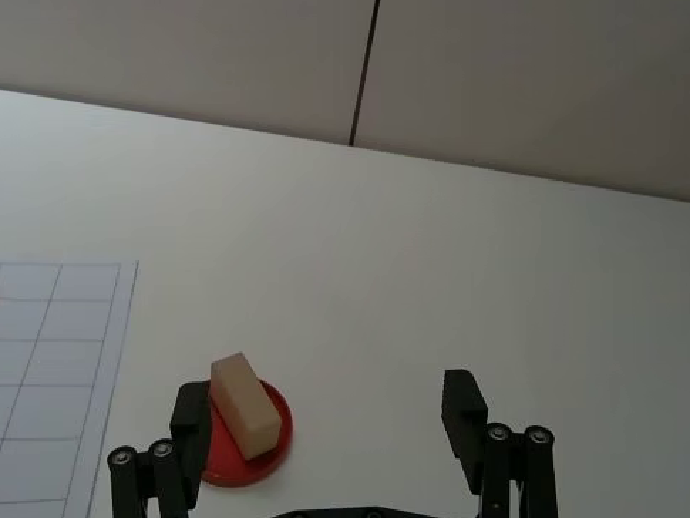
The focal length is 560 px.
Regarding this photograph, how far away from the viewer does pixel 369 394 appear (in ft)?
1.131

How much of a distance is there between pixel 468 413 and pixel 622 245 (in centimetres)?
40.0

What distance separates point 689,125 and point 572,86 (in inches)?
4.59

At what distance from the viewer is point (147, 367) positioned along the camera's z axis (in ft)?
1.080

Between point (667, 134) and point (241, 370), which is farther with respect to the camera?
point (667, 134)

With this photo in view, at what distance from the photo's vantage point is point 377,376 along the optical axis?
357 millimetres

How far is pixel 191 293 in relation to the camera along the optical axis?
0.377 m

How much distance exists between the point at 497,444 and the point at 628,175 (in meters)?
0.486

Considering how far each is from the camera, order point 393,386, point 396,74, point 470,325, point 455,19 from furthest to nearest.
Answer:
1. point 396,74
2. point 455,19
3. point 470,325
4. point 393,386

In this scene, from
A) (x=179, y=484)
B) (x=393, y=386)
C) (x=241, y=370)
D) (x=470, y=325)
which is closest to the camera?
(x=179, y=484)

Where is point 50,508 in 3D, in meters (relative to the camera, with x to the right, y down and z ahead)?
(-0.141, 0.120, 0.261)

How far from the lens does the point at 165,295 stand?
372mm

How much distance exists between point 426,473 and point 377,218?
0.711 ft

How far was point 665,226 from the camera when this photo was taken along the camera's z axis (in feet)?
1.731

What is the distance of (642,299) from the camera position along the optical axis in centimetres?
45.7

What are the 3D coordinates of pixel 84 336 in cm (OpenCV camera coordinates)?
(-16.1, 4.8, 33.6)

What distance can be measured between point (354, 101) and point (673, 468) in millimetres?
369

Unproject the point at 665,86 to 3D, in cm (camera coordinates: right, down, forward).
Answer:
(27.3, -14.8, 49.0)

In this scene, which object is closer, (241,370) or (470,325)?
(241,370)

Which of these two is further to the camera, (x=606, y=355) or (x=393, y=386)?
(x=606, y=355)

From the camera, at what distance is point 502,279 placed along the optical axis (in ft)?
1.454

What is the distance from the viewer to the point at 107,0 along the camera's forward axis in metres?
0.459

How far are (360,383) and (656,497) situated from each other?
0.177 metres
